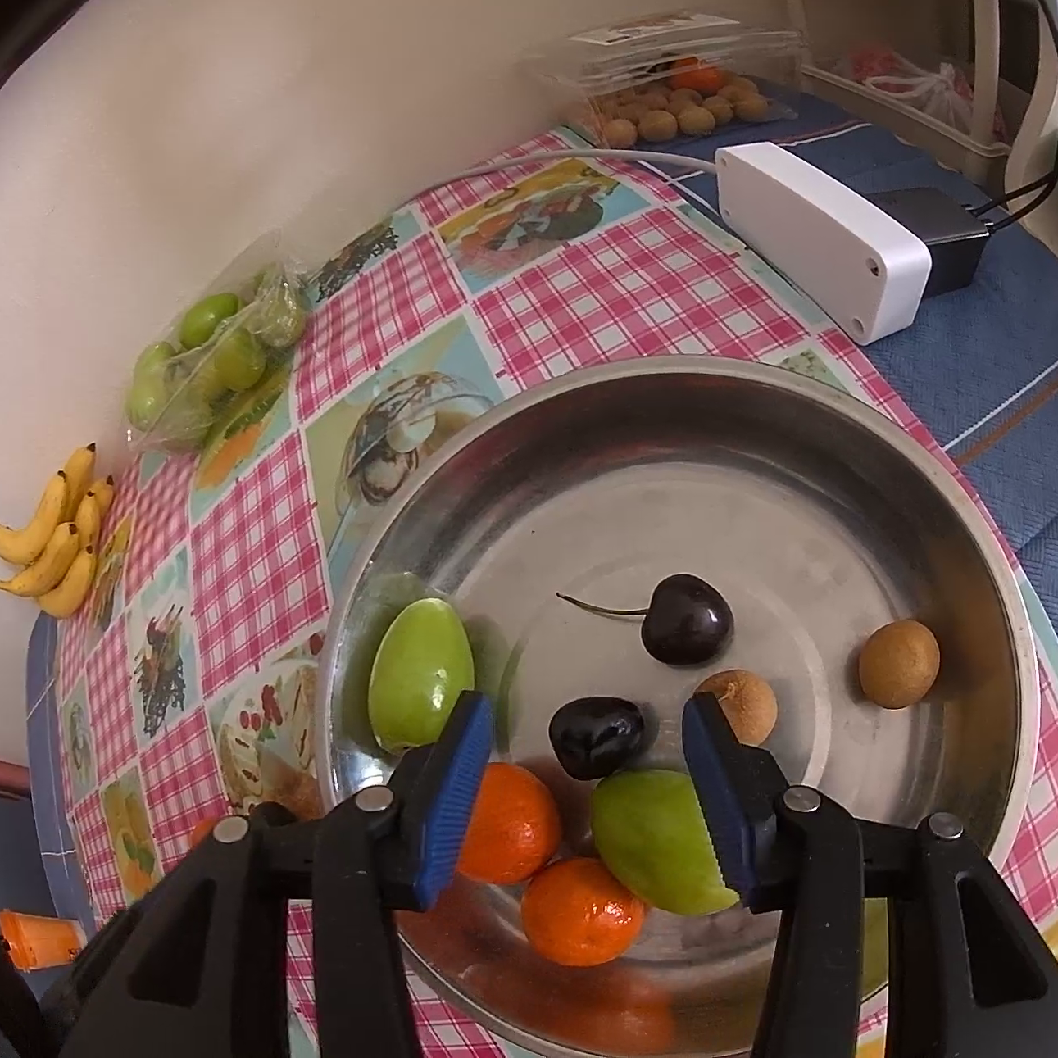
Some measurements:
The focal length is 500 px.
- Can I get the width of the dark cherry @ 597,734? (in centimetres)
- Looks like 2.8 cm.
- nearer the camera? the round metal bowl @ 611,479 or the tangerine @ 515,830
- Closer: the tangerine
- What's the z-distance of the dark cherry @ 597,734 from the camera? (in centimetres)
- I'd say 13.9 cm.
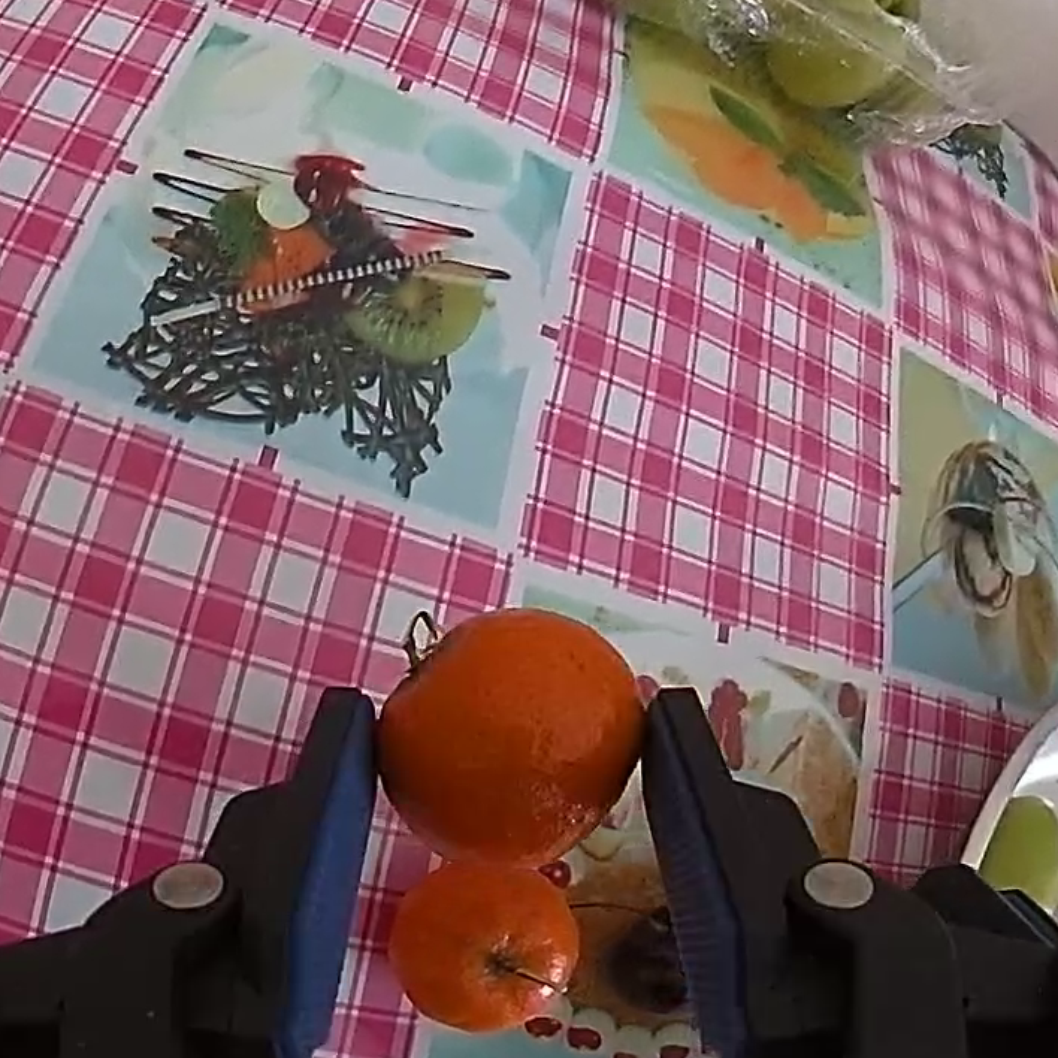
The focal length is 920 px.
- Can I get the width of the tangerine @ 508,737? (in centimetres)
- Looks like 3.5 cm.
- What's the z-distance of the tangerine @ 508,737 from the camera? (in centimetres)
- I'd say 11.0 cm.
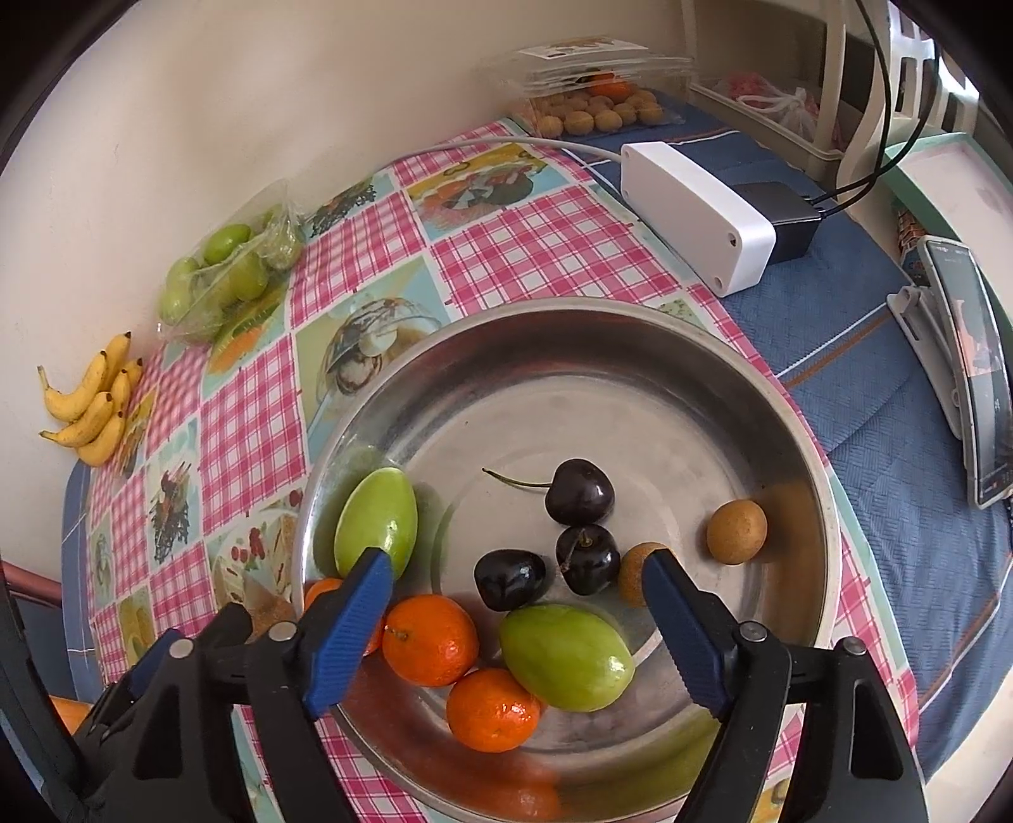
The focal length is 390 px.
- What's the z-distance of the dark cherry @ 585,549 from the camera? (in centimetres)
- I'd say 14.0 cm.
